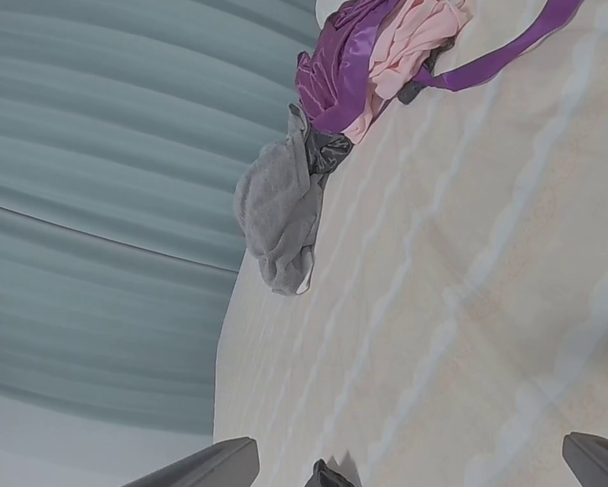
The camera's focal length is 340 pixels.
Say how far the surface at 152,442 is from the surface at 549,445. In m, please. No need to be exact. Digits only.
3.00
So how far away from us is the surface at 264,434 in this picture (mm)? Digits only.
521
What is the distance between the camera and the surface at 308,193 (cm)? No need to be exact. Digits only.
53
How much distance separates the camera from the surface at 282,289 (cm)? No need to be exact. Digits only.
49
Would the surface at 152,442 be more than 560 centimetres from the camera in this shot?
no
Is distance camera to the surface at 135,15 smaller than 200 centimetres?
yes
